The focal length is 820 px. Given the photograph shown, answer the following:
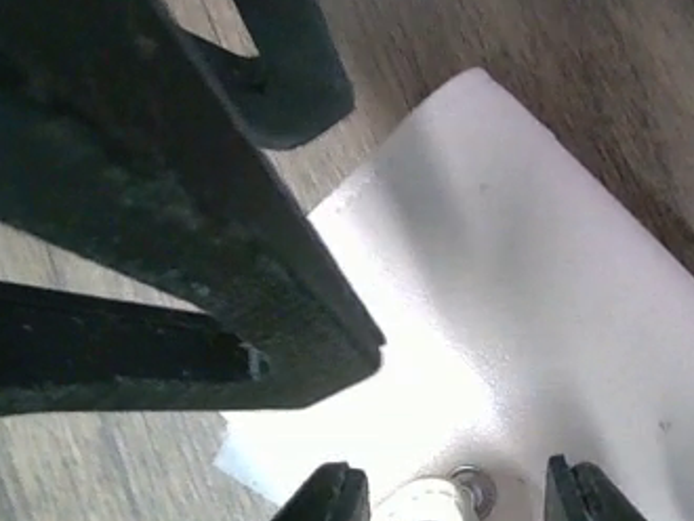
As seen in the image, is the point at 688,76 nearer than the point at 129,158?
No

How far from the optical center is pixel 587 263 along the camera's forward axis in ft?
0.407

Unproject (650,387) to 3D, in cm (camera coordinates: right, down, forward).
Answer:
(4.5, 1.9, 11.9)

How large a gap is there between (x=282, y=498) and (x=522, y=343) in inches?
2.01

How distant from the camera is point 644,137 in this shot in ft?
0.447

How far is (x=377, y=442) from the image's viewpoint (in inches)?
5.30

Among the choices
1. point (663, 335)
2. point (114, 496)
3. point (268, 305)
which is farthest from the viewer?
point (114, 496)

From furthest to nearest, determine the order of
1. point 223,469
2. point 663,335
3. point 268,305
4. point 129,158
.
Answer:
point 223,469 → point 663,335 → point 268,305 → point 129,158

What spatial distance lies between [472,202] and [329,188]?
37mm

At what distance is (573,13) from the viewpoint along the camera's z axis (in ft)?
0.464

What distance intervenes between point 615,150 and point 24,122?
4.50 inches

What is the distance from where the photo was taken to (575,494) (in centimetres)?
8.5

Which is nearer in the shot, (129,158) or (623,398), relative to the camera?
(129,158)

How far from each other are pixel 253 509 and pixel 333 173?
0.067 meters

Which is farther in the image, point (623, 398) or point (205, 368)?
point (623, 398)

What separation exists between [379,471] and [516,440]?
2.3 cm

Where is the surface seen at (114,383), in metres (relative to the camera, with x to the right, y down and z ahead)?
(-0.023, 0.012, 0.087)

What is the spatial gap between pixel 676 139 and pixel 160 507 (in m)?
0.122

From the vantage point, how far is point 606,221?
0.411ft

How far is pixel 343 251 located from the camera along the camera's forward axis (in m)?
0.138

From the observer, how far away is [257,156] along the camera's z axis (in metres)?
0.067

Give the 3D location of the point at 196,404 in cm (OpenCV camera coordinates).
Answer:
(-1.7, 1.6, 9.6)

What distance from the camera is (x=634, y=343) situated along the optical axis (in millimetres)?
120
